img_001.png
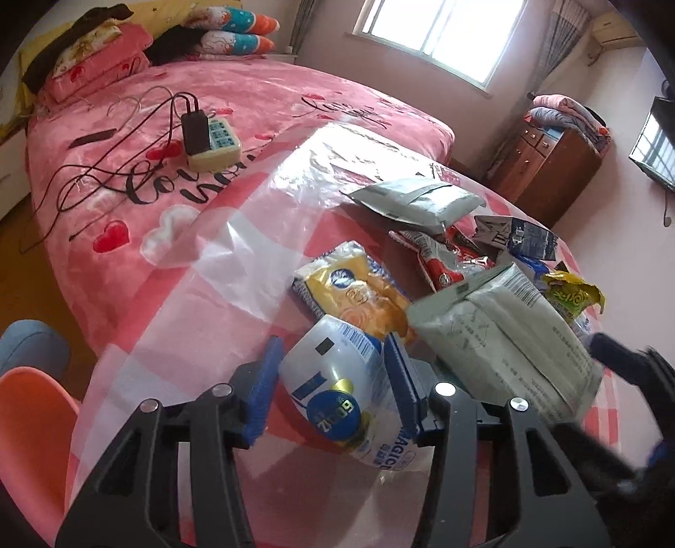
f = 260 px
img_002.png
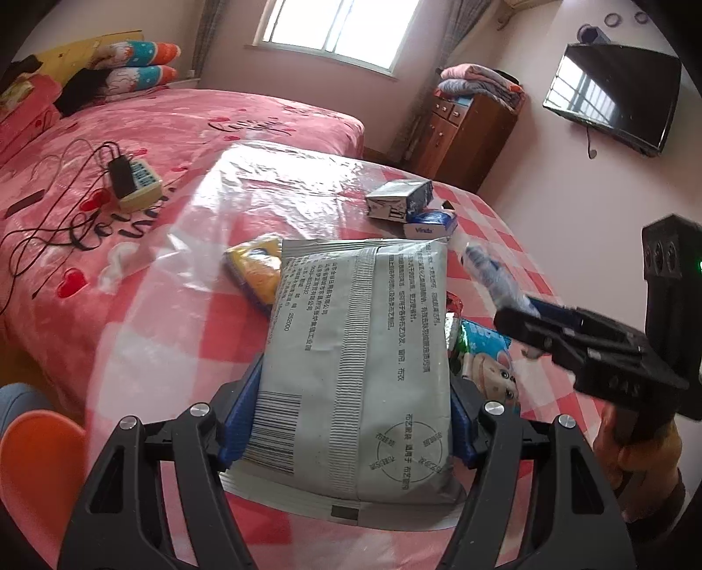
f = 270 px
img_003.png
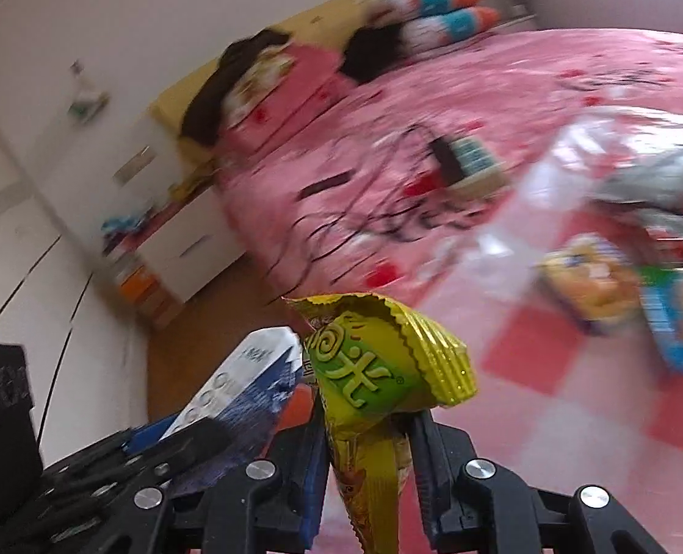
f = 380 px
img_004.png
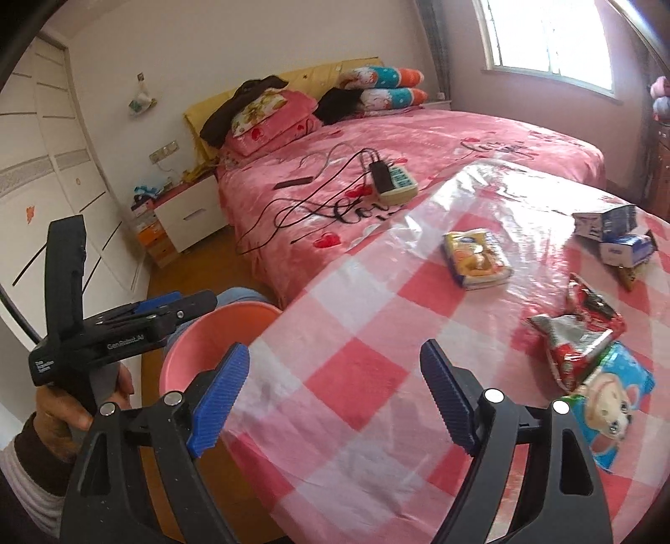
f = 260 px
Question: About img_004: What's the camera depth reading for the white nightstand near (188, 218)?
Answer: It's about 157 cm away.

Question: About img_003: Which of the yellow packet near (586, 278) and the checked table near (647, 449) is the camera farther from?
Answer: It's the yellow packet.

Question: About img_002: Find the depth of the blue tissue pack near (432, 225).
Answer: Estimated at 29 cm.

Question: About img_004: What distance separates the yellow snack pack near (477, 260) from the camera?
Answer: Close to 22 cm.

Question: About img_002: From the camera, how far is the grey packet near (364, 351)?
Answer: 10 cm, roughly.

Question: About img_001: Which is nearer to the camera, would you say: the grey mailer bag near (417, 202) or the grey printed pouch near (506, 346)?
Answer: Looks like the grey printed pouch.

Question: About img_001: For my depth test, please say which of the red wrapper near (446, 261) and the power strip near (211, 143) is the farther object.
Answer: It would be the power strip.

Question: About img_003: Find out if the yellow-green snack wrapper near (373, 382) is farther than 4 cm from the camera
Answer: Yes.

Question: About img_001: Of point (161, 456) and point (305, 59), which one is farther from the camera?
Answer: That would be point (305, 59).

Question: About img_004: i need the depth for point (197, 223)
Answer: Maybe 162 cm.

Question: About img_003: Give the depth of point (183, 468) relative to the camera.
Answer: Approximately 14 cm.

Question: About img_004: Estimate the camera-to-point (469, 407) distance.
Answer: Looks like 7 cm.

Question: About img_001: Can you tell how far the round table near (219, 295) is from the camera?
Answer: About 13 cm from the camera.

